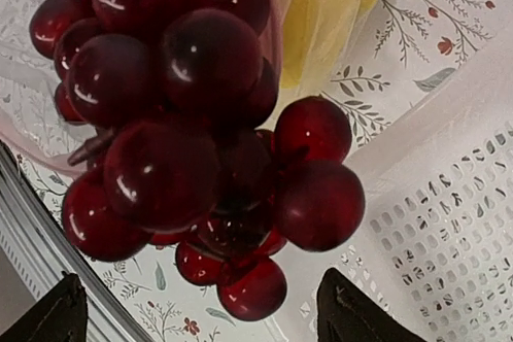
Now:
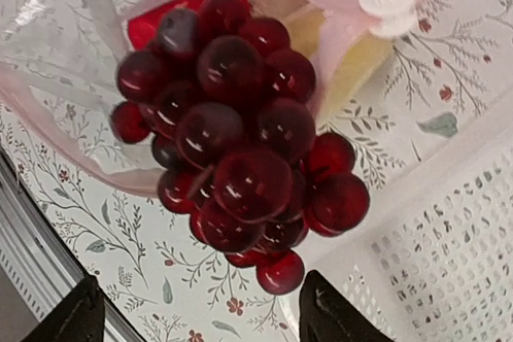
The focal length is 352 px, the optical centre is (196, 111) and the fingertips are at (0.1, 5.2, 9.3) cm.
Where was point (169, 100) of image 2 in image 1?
[73, 45]
